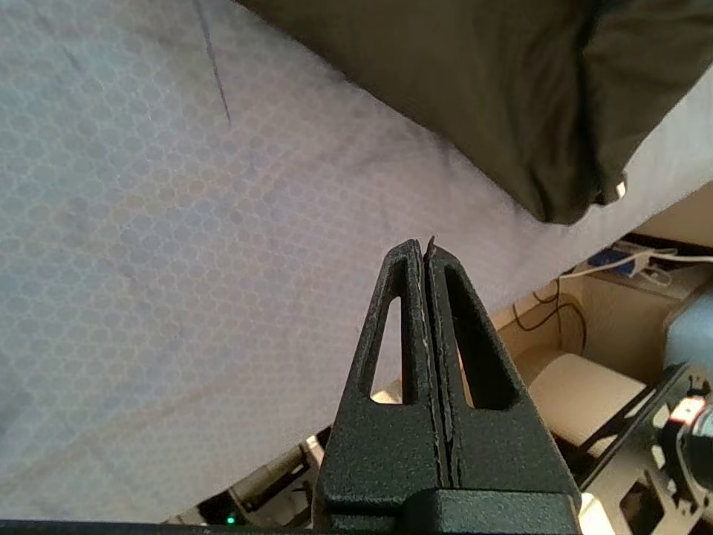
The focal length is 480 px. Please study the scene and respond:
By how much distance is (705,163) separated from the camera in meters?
0.51

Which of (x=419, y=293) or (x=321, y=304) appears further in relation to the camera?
(x=321, y=304)

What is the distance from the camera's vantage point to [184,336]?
222mm

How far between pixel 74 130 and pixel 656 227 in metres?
1.46

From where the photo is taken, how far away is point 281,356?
0.26 meters

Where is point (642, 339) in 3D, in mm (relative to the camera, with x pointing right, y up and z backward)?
(844, -211, -1372)

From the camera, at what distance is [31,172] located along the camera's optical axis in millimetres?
178

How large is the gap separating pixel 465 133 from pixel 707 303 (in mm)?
1283

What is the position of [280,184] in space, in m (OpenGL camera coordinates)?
(-0.036, 0.039, -0.229)

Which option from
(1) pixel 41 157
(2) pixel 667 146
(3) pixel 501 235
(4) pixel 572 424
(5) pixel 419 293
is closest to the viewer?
(5) pixel 419 293

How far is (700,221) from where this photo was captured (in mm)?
1173

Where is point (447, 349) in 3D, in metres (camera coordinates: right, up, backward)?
(0.018, -0.016, -0.092)

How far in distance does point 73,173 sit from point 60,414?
0.323 ft

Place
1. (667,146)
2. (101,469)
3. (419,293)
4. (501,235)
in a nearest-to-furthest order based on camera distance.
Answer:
(419,293)
(101,469)
(501,235)
(667,146)

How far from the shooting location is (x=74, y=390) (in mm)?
202

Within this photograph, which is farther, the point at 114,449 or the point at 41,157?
the point at 114,449

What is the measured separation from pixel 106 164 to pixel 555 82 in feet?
0.81

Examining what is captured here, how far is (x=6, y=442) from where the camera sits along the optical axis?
19.3 cm

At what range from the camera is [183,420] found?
0.24 metres

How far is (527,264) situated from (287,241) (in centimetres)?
22.2

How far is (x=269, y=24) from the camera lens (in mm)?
209

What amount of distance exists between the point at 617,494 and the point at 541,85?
1.238 feet

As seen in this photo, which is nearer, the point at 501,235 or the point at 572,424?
the point at 501,235
